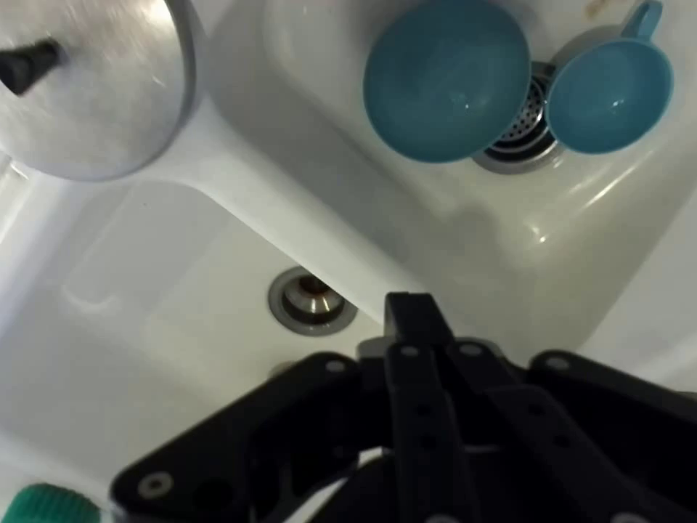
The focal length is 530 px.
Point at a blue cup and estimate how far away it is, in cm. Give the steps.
Location: (611, 99)
Opposite edges: (590, 47), (653, 127)
Apparent size = sqrt((653 - 590)^2 + (127 - 47)^2) = 102 px
Real size: about 9.3 cm
Depth = focal length * real size / apparent size = 530 * 9.3 / 102 = 48.3 cm
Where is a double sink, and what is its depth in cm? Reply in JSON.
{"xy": [284, 217], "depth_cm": 40.3}
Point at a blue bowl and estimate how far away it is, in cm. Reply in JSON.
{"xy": [444, 86], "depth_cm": 48.0}
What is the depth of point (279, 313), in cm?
68.7
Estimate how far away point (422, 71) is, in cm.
47.4
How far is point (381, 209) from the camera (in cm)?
49.8
